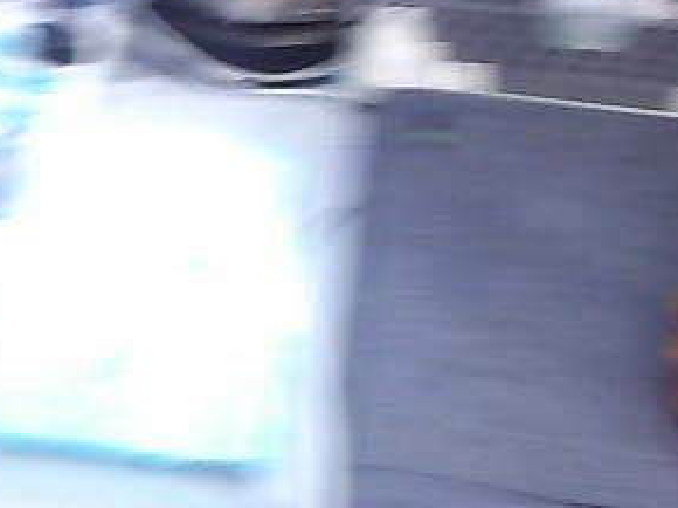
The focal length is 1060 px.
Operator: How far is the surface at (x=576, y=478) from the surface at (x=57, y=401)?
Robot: 18.1 cm
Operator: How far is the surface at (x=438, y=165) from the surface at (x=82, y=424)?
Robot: 26.6 cm
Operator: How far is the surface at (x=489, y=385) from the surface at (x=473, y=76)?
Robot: 27.2 cm
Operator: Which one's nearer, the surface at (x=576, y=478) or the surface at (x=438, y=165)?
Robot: the surface at (x=576, y=478)
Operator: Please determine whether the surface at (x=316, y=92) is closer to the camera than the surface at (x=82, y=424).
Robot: no
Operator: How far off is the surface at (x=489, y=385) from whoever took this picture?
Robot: 41.6 cm
